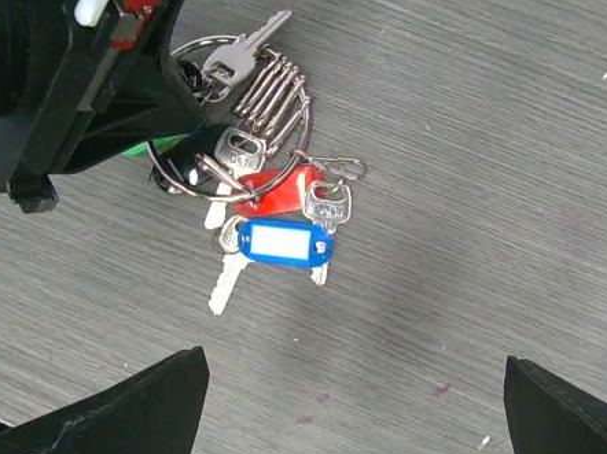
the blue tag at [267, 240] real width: 0.021m
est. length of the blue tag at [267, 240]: 0.047m
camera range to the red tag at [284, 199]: 0.273m
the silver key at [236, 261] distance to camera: 0.278m
